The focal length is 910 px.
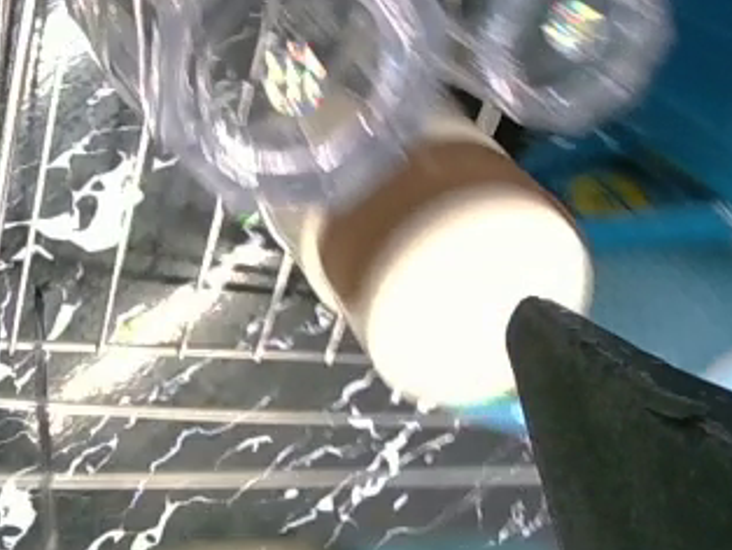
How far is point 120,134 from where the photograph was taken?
11.82 inches

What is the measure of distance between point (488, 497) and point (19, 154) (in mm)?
296

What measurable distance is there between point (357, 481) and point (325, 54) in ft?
0.922

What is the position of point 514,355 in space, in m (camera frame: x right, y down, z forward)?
(0.024, 0.013, 0.159)

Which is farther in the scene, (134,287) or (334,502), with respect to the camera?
(334,502)

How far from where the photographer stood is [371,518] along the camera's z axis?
0.452 meters

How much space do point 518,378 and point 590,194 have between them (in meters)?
0.173

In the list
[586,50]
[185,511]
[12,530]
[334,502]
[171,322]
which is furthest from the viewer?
[334,502]

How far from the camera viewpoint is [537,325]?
0.477 feet

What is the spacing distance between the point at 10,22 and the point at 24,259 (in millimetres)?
86

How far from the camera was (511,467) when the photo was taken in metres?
0.470

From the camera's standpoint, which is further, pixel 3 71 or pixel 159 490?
pixel 159 490

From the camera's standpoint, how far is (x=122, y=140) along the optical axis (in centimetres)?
30.2

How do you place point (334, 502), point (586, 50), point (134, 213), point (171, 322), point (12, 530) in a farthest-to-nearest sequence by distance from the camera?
point (334, 502)
point (12, 530)
point (171, 322)
point (134, 213)
point (586, 50)

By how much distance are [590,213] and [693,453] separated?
0.715ft

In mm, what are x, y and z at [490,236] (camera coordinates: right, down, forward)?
(31, -10, 235)

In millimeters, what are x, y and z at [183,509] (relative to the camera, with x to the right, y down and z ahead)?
(-81, 103, 402)

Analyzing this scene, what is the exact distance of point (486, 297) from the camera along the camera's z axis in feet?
0.811

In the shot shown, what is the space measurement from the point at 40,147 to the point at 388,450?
219 mm

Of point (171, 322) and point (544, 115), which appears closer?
point (544, 115)

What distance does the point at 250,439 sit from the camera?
0.395m

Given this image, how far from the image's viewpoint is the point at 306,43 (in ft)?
0.624

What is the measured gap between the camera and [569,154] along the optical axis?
0.318 metres
